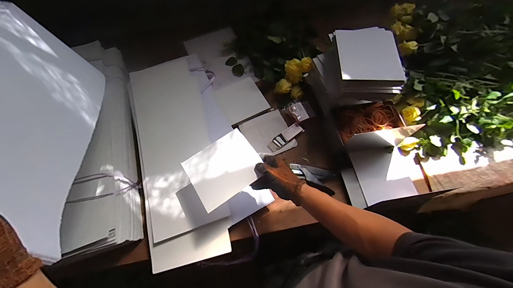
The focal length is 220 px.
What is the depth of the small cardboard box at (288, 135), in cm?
73.4
